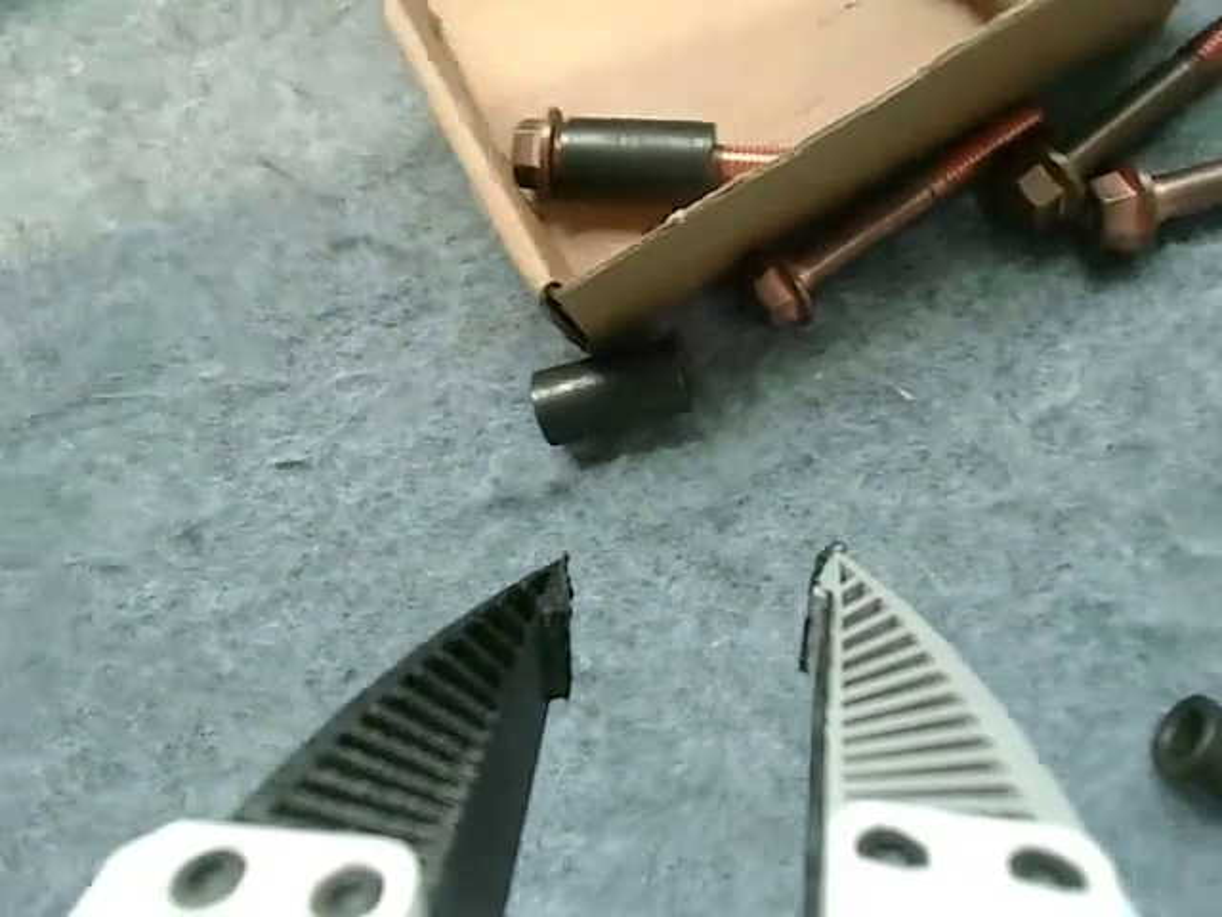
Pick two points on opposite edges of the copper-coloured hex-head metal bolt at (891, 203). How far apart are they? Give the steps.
Real size ≈ 6.1 cm
Opposite edges: (766, 310), (974, 133)
Size in pixels = sqrt((974 - 766)^2 + (310 - 133)^2) = 273 px
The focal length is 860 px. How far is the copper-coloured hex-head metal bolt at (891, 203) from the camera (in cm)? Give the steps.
Distance from the camera = focal length * real size / size in pixels = 860 * 6.1 / 273 = 19.2 cm
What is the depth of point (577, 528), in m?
0.20
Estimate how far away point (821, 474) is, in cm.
19.6
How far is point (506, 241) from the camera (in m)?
0.16
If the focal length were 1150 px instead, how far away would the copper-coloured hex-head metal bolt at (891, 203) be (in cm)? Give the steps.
Distance from the camera = focal length * real size / size in pixels = 1150 * 6.1 / 273 = 25.7 cm
